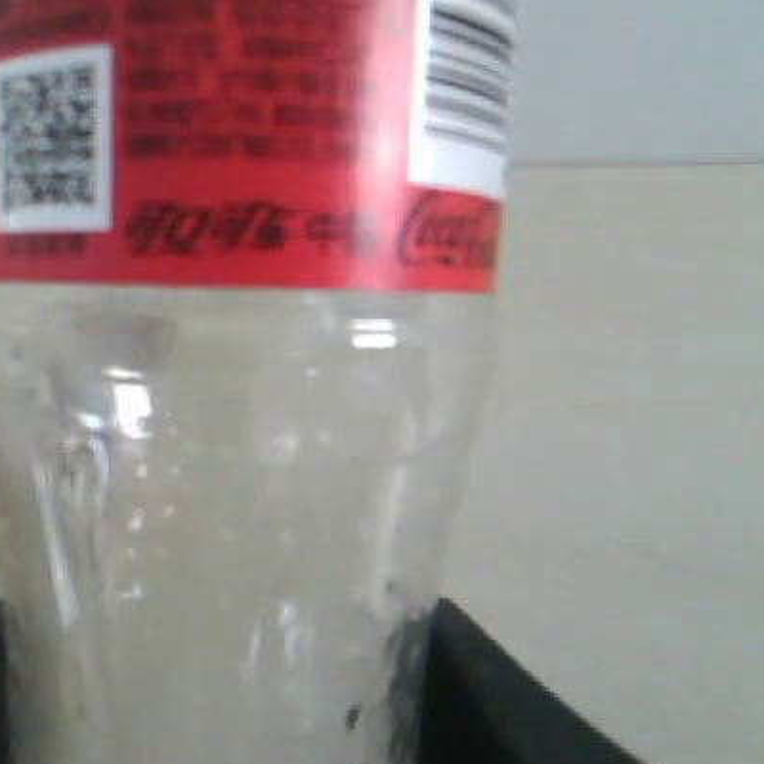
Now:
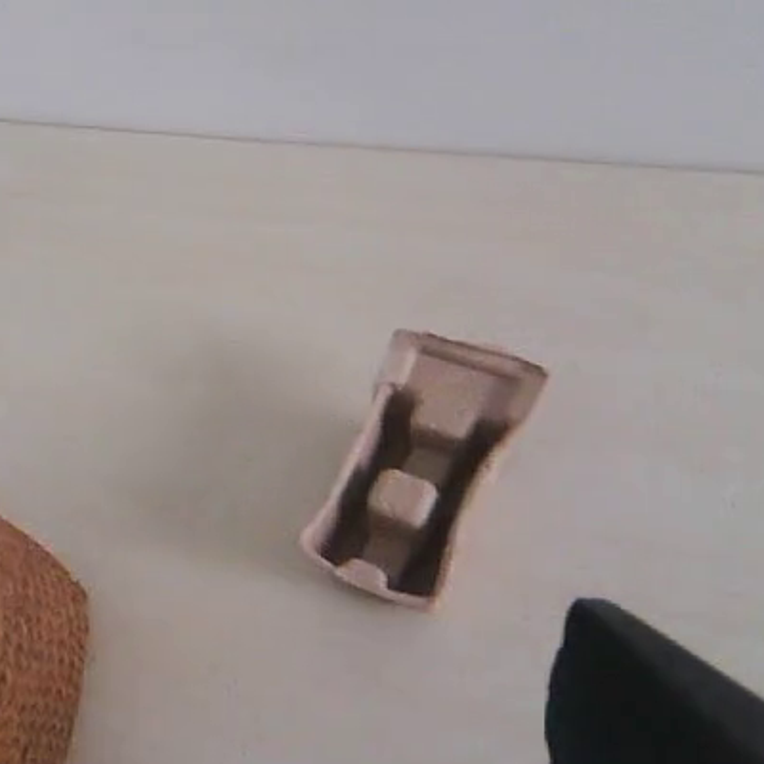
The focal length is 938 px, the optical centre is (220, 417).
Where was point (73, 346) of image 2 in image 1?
out of view
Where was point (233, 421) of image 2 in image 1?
out of view
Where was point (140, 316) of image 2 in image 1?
out of view
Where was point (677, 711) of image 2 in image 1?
on the gripper
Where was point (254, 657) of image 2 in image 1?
out of view
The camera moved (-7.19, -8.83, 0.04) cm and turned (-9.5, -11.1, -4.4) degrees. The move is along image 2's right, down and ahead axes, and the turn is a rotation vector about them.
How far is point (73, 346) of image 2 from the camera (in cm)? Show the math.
In image 1: out of view, so can't triangulate
Depth by eye ≈ 53.9 cm
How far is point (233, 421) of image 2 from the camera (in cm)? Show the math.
In image 1: out of view, so can't triangulate
Depth by eye ≈ 49.1 cm
